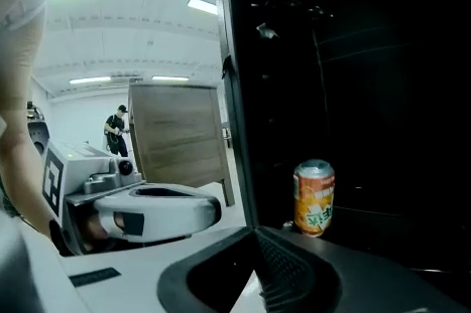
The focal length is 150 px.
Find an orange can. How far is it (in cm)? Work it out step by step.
Position in the image: (315, 196)
Edges: (293, 197), (333, 197)
Size in the image = 333 - 293 = 40 px
Actual size ~ 5.9 cm
Depth = focal length * actual size / size in the image = 150 * 5.9 / 40 = 22.1 cm
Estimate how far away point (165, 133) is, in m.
0.702
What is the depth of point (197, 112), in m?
0.836
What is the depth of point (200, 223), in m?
0.100
